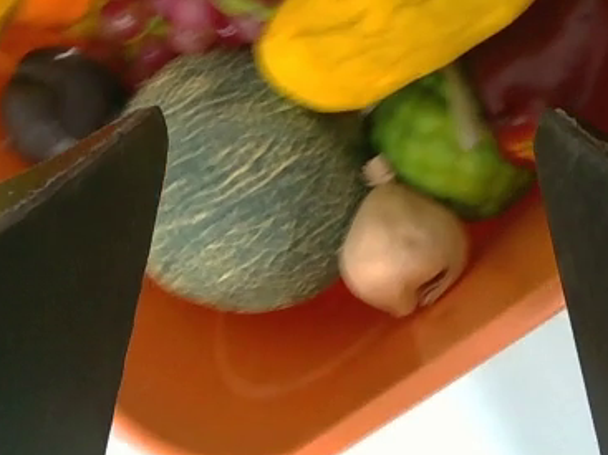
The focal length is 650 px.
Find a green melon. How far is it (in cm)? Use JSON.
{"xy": [264, 191], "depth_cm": 24.2}
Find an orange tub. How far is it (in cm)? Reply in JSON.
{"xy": [234, 397], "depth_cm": 27.5}
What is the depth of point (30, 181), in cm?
10.4
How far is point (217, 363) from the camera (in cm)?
28.9
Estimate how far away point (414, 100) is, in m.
0.26
